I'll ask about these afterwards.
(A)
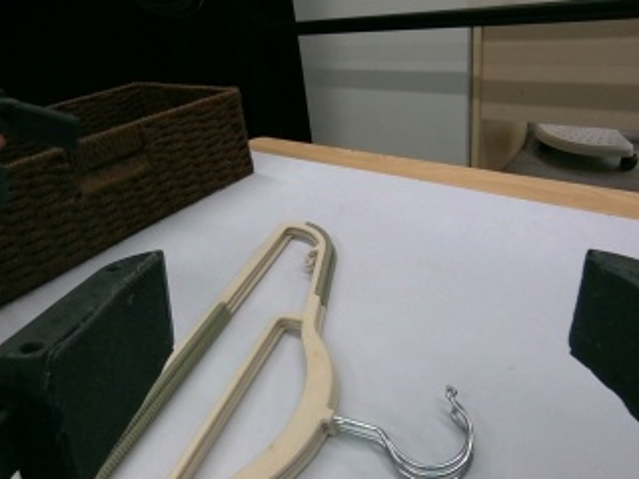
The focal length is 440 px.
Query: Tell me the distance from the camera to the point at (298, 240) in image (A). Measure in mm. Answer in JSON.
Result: {"value_mm": 451}
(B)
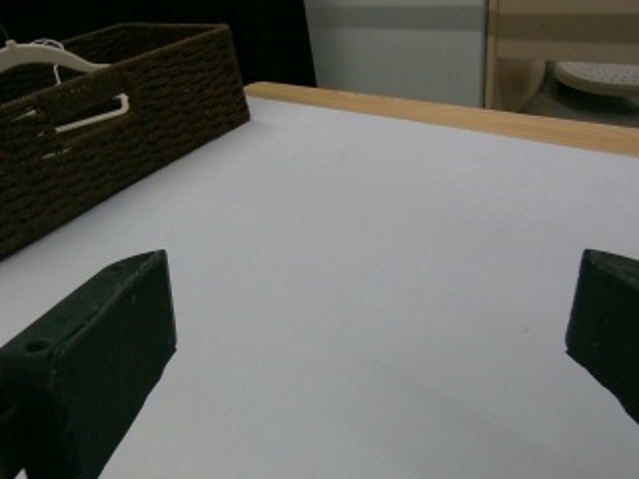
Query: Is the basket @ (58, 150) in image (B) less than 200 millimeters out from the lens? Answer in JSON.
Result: {"value": false}
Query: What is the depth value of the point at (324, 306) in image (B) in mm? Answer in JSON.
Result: {"value_mm": 295}
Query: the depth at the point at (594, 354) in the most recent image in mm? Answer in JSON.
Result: {"value_mm": 85}
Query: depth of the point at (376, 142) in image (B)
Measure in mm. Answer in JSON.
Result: {"value_mm": 467}
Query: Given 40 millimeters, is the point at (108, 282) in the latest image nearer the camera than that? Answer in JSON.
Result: {"value": false}
